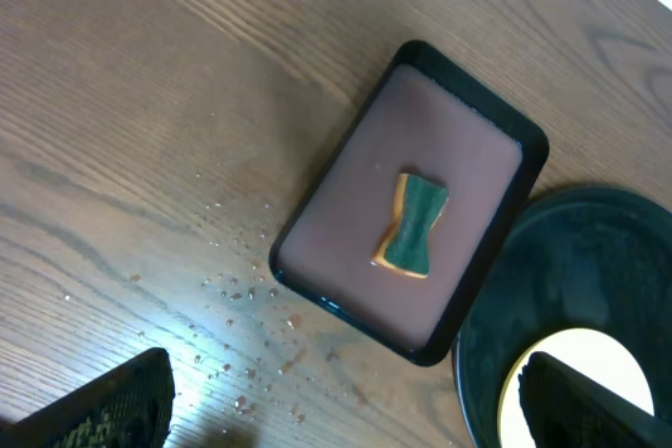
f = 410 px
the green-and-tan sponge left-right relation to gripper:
Right.
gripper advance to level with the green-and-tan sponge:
300 mm.
